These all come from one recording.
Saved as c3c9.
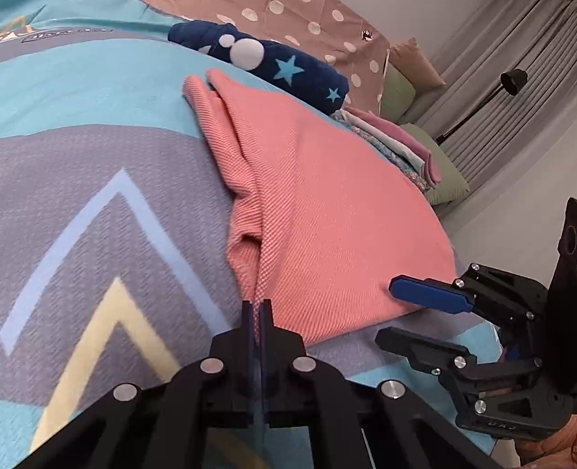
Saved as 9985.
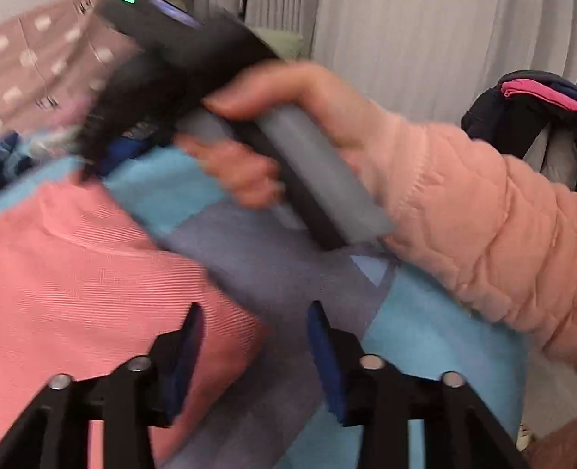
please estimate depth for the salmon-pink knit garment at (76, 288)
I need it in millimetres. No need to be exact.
149 mm
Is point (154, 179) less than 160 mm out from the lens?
Nope
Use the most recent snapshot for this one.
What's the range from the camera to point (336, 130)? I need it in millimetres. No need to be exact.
138 mm
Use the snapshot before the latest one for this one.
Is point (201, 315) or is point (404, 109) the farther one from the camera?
Point (404, 109)
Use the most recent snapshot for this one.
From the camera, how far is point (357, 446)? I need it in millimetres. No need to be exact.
123 mm
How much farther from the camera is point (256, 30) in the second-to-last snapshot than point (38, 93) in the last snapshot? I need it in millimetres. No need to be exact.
239 mm
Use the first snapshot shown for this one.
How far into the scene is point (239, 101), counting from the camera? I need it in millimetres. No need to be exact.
224 mm
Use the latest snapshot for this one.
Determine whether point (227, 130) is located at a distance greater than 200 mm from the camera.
Nope
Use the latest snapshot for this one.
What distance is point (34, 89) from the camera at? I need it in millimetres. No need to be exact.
538 mm
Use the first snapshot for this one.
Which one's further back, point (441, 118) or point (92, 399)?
Point (441, 118)
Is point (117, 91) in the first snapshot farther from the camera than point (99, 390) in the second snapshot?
Yep
